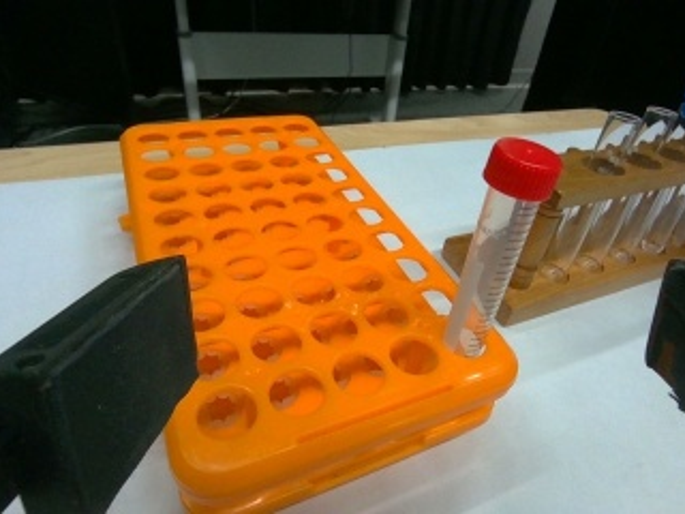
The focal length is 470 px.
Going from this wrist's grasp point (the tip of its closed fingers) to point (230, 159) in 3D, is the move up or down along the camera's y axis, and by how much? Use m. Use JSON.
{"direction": "up", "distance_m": 0.064}

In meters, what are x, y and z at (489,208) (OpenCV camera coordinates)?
(0.046, -0.015, 0.141)

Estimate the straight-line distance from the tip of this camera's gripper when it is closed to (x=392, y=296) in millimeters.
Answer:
82

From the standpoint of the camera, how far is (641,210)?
267mm

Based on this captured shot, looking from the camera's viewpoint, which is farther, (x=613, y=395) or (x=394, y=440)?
(x=613, y=395)

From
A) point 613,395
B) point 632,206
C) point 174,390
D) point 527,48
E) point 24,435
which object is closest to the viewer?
point 24,435

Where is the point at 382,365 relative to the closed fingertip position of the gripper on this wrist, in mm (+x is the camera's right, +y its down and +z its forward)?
(-4, 31, 53)

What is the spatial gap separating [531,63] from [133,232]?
283.2cm

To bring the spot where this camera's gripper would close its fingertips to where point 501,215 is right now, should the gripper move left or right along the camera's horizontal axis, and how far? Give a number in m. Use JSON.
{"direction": "right", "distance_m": 0.030}

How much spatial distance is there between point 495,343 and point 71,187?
296 millimetres

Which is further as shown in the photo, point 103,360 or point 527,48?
point 527,48

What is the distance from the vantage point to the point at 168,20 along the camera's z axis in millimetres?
1885

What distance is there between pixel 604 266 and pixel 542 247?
71mm

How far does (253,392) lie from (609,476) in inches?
6.01

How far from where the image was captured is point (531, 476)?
18.5cm

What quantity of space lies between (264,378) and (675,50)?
4.094ft

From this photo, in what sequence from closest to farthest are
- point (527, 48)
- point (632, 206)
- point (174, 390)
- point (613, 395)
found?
point (174, 390)
point (613, 395)
point (632, 206)
point (527, 48)

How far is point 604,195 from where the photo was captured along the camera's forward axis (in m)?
0.214

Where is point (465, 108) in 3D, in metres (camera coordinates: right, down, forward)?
(0.621, -0.749, 2.299)

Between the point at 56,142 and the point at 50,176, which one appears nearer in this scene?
the point at 50,176

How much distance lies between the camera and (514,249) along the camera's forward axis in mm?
144

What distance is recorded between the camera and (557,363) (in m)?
0.234

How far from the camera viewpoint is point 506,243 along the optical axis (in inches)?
5.61

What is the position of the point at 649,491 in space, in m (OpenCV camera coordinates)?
(0.128, 0.098, 0.183)

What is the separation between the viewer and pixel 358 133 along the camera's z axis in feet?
1.609

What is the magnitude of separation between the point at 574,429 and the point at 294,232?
6.28 inches

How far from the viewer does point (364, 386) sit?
165 mm
